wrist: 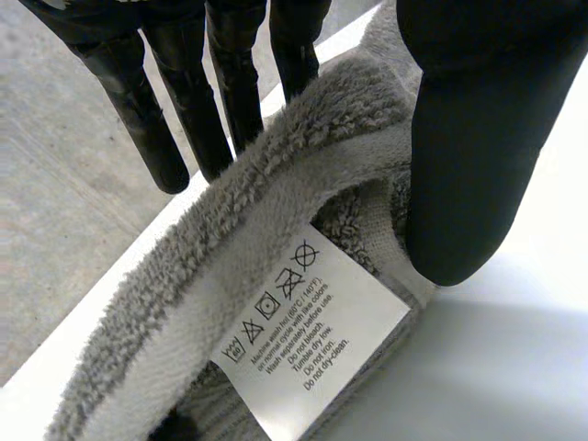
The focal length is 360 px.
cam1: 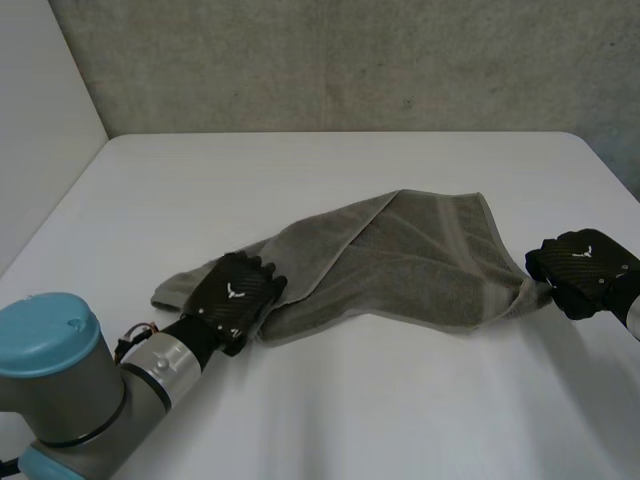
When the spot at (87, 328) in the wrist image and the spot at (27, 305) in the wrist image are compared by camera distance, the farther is the spot at (27, 305) in the wrist image.
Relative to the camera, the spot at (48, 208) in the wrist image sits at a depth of 58 cm.
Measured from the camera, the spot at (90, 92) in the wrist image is 63 cm away.
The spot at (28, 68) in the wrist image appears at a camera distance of 58 cm.
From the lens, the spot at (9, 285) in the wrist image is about 54 cm away.
